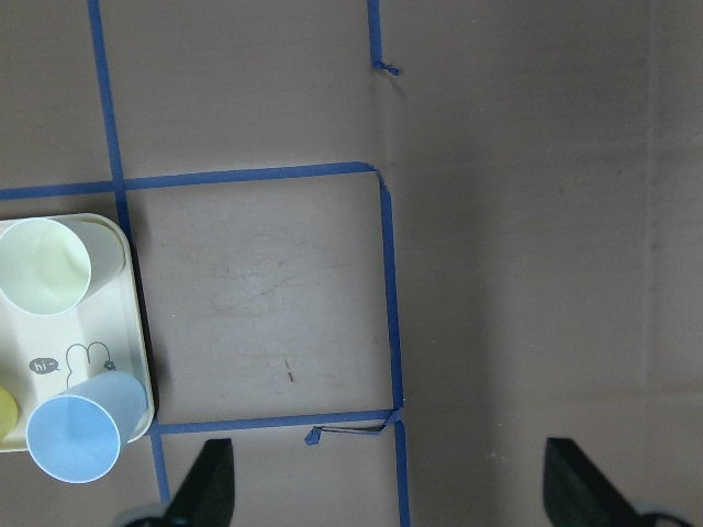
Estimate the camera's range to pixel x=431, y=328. 19.0 in
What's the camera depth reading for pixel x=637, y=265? 18.6 in
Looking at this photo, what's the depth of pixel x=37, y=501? 20.2 in
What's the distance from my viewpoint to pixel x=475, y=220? 18.3 in
